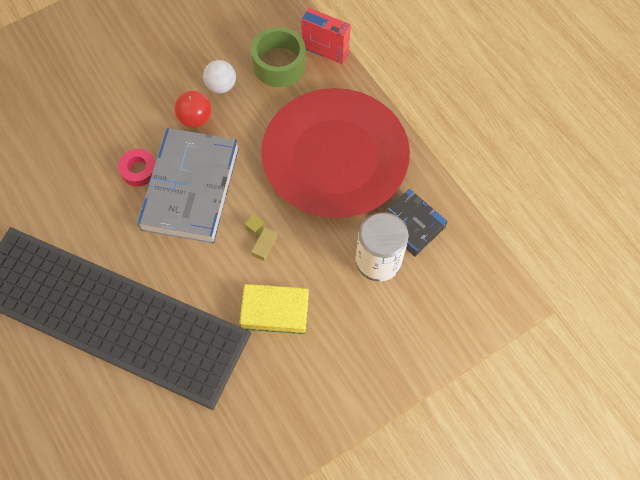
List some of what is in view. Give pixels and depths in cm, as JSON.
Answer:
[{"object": "block", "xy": [264, 244], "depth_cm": 125.9}, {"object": "plate", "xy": [335, 153], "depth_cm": 134.0}]

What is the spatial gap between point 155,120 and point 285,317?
43.7 centimetres

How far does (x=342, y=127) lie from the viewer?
1.360m

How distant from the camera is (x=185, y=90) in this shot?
1393 millimetres

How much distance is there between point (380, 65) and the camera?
7.221 feet

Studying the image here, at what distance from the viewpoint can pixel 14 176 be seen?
4.343ft

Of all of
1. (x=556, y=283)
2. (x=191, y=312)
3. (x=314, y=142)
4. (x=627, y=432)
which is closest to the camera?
(x=191, y=312)

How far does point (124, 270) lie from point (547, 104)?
1.363 meters

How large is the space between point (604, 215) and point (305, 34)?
3.387 feet

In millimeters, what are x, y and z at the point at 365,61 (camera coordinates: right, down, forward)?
(128, -502, 2206)

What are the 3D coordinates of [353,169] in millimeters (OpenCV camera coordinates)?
(57, -119, 1328)

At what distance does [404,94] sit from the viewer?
216.3cm

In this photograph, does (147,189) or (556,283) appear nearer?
(147,189)

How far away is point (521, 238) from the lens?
78.53 inches

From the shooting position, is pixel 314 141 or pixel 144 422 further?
pixel 314 141

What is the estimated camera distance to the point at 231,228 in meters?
1.288

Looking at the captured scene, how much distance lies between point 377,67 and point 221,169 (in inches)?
40.34

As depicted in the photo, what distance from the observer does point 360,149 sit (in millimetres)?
1343
